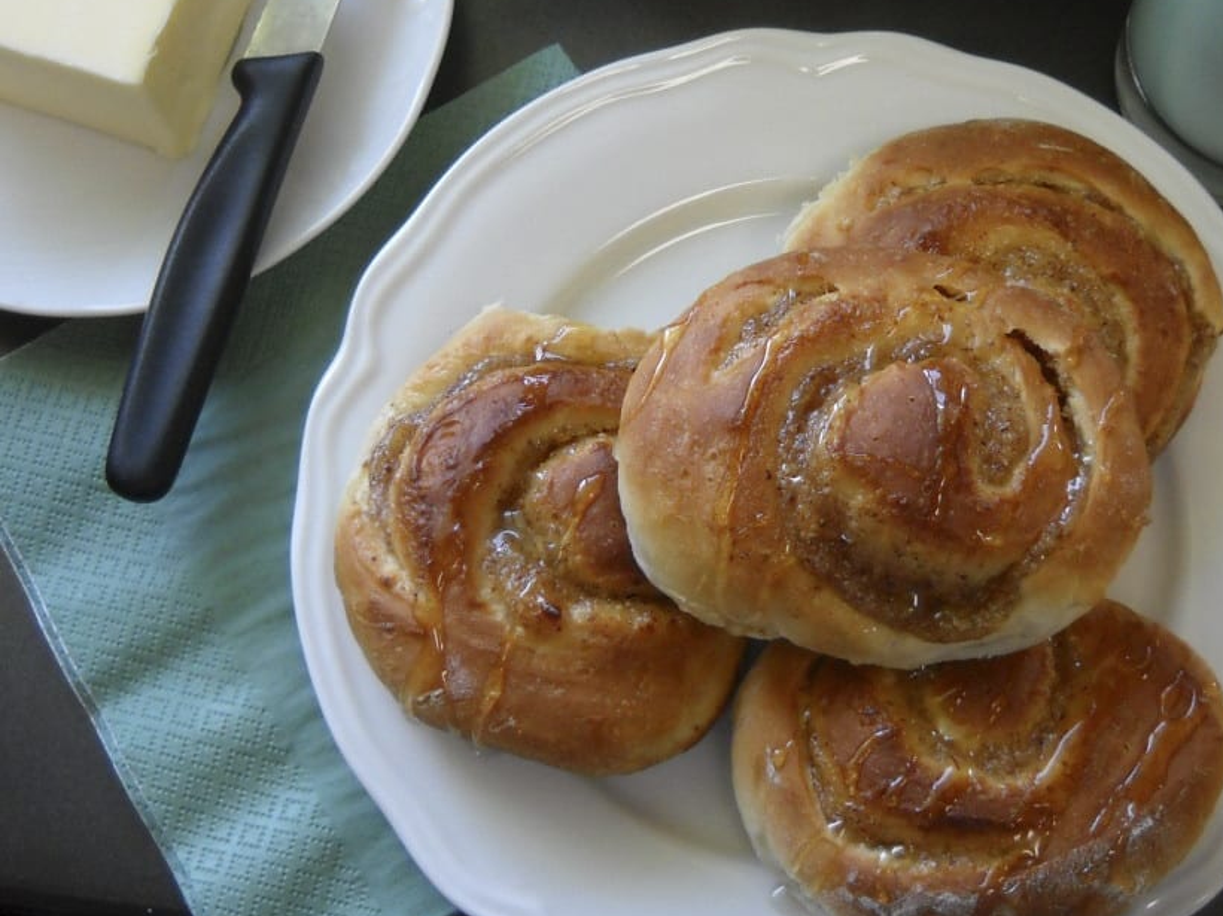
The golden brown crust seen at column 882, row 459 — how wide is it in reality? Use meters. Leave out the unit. 0.107
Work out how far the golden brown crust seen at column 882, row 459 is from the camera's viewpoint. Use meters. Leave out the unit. 0.406
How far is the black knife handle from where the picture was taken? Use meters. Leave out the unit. 0.467
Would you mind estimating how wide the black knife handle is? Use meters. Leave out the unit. 0.020
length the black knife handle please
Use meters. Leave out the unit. 0.108
